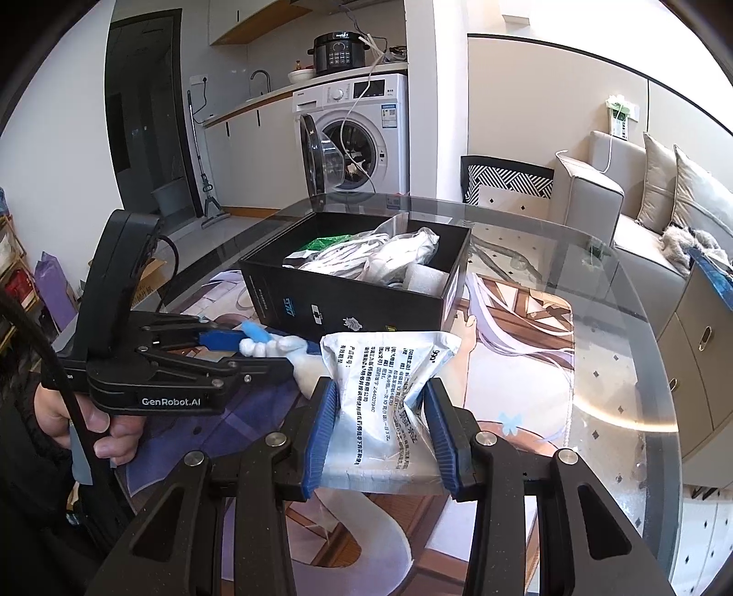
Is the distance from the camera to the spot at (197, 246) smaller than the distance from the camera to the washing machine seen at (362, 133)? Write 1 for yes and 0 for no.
0
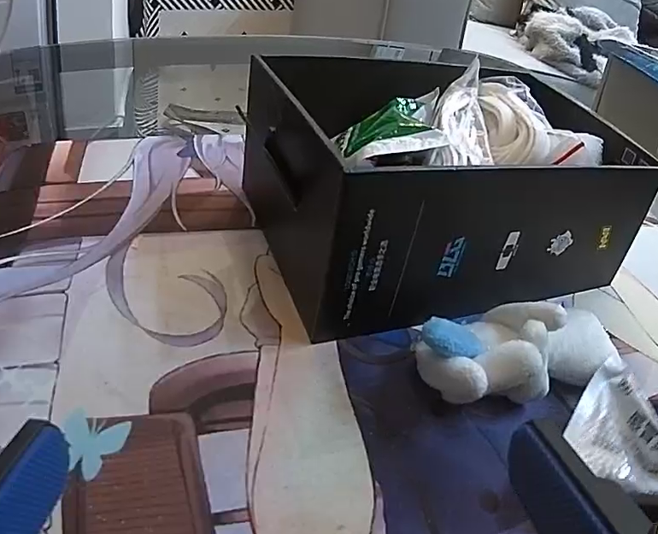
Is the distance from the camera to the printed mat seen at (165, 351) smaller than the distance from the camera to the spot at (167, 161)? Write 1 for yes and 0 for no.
1
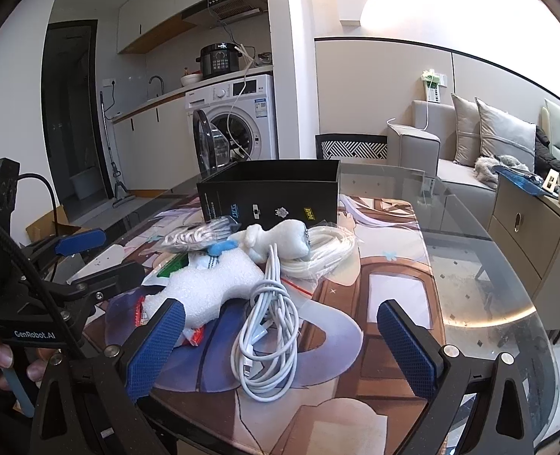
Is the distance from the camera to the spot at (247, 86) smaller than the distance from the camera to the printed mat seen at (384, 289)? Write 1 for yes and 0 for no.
0
